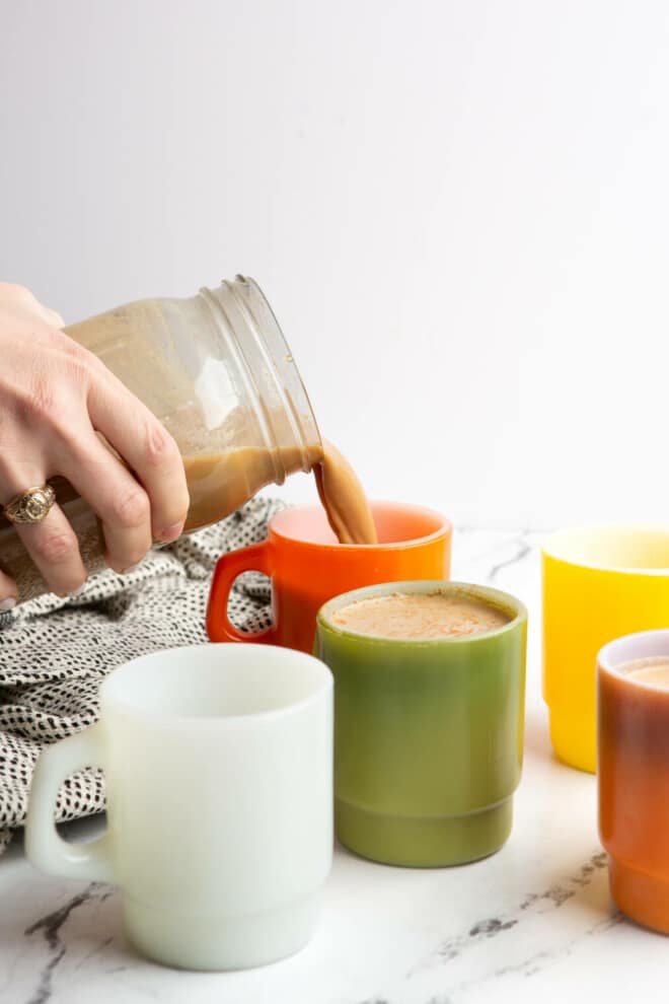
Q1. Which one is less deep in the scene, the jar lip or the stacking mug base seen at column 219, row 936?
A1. the stacking mug base

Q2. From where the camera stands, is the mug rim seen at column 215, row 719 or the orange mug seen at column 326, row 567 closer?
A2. the mug rim

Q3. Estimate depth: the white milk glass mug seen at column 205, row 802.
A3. about 61.2 centimeters

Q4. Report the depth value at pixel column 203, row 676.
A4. about 67.3 centimeters

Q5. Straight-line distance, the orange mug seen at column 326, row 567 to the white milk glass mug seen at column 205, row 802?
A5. about 18.5 centimeters

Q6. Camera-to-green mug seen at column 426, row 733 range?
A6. about 67.2 centimeters

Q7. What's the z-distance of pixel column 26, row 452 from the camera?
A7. about 66.5 centimeters

